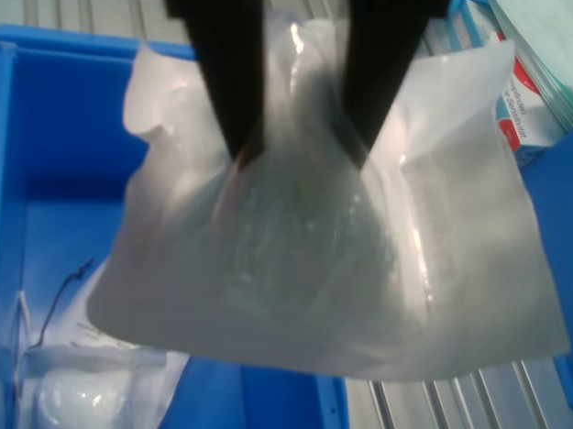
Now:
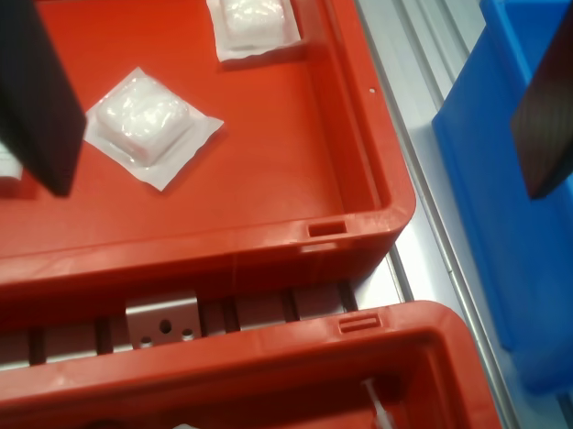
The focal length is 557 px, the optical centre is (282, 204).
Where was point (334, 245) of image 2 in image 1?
out of view
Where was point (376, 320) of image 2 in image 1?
out of view
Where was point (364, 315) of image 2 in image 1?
out of view
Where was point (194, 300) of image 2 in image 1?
out of view
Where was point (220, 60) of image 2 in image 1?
out of view
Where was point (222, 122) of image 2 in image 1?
out of view
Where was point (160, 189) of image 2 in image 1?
out of view
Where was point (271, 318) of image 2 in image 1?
out of view
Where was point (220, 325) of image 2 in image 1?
out of view
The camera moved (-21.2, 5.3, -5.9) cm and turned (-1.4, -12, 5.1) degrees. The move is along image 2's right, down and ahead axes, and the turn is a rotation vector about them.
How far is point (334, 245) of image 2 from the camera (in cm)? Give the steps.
Same point in image 1: out of view, so can't triangulate
Estimated depth: about 31.8 cm
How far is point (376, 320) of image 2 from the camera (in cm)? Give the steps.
Same point in image 1: out of view, so can't triangulate
Estimated depth: about 29.0 cm
